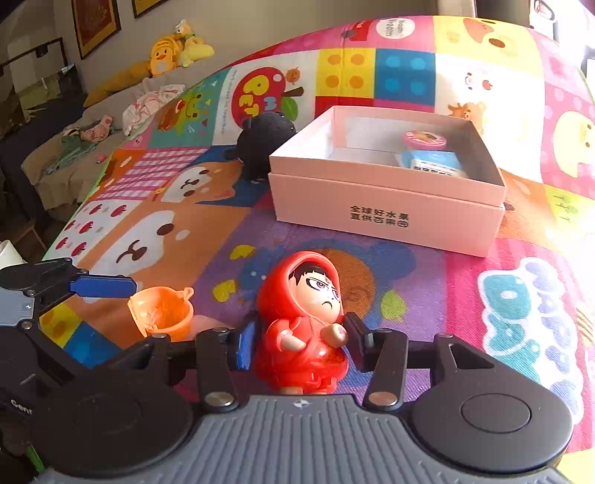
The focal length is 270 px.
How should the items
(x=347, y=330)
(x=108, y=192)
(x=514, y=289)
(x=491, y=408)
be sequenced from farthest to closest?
(x=108, y=192) → (x=514, y=289) → (x=347, y=330) → (x=491, y=408)

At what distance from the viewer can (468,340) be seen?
0.501ft

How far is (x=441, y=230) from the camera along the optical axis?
8.07 inches

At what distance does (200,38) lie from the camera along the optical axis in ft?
3.742

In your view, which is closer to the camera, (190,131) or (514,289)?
(514,289)

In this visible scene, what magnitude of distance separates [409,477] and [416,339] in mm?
141

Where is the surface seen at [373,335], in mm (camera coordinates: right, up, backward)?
(29, -33, -103)

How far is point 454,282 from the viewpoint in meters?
0.191

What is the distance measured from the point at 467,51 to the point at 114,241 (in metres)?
0.601

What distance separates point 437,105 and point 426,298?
1.119 feet

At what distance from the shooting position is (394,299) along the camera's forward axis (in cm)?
19.0

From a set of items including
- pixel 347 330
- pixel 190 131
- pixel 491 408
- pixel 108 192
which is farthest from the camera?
pixel 190 131

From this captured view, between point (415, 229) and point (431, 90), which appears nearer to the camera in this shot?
point (415, 229)

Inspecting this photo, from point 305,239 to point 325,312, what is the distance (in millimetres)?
130

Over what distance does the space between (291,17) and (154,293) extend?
1.389m

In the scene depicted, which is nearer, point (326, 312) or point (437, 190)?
point (326, 312)

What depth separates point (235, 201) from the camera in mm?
321

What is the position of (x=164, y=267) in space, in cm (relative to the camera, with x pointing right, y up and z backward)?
(-13.4, -1.5, -24.9)

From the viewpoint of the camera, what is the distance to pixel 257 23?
3.379 ft

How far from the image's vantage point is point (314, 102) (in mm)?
426

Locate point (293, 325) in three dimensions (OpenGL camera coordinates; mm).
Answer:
(-3, -33, -119)

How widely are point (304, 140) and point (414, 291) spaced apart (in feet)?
0.638

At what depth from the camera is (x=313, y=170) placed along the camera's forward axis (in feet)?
0.722
